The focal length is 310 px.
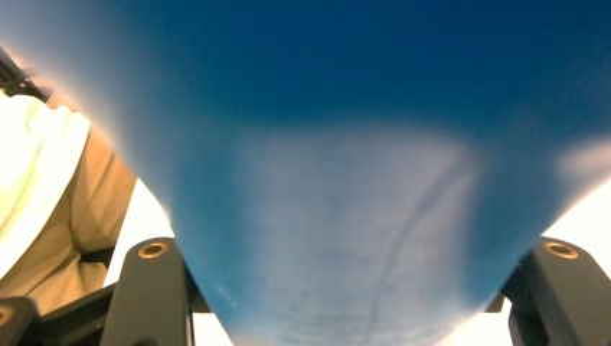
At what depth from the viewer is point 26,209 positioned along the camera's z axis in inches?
11.75

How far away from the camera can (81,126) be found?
0.368 meters

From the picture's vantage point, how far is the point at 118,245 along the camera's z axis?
0.584 feet

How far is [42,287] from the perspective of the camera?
0.897 feet

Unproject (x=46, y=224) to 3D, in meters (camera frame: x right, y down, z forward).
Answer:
(-0.258, 0.052, 0.310)

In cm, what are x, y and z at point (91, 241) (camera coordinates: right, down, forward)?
(-25.1, 8.2, 36.6)

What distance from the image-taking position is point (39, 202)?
0.307 m

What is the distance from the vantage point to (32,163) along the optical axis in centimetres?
31.6

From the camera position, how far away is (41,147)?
0.332m

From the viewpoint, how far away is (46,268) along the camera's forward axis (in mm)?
293

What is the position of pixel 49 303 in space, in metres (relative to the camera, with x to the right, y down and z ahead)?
(-0.215, 0.111, 0.261)

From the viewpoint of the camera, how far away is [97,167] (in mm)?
356
